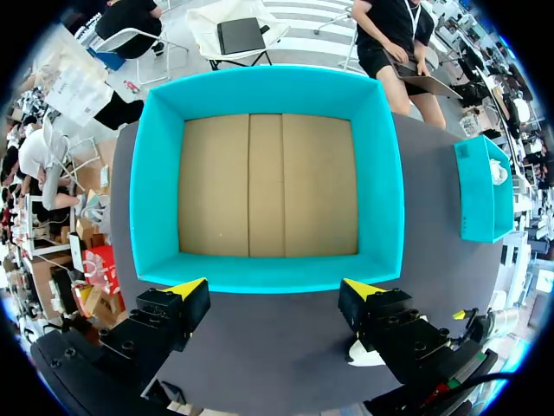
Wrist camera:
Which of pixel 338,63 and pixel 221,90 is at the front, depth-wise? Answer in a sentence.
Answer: Of pixel 338,63 and pixel 221,90, nearest the camera position is pixel 221,90.
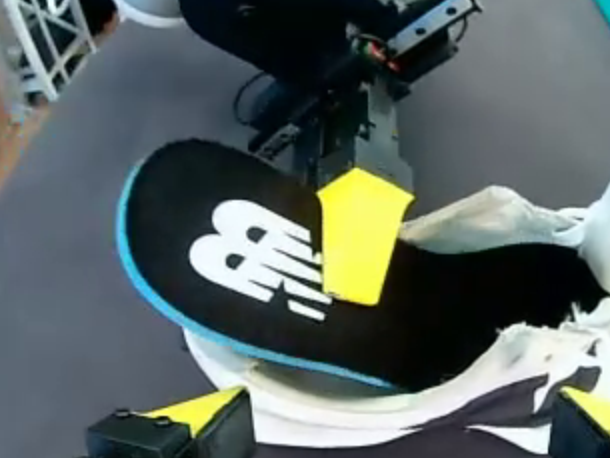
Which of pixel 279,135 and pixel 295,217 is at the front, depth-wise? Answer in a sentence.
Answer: Of pixel 279,135 and pixel 295,217, nearest the camera position is pixel 295,217.
